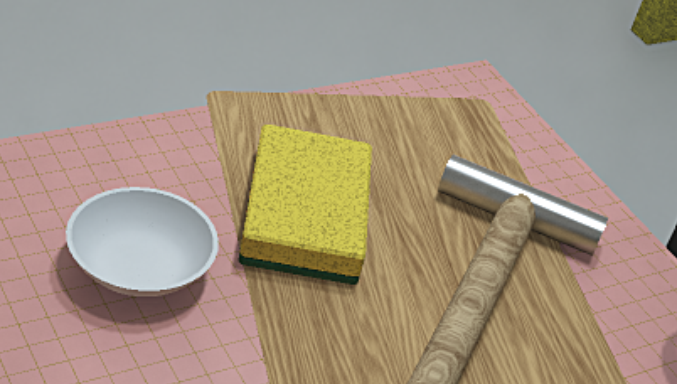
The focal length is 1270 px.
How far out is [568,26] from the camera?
2.747m

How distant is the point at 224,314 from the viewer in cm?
73.3

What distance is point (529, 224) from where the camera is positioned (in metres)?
0.817

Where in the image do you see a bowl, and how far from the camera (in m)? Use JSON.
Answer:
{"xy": [142, 241], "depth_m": 0.759}

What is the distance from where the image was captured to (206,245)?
0.747m

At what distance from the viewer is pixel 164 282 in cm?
73.7

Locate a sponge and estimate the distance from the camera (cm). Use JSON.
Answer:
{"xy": [309, 206], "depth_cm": 78.1}
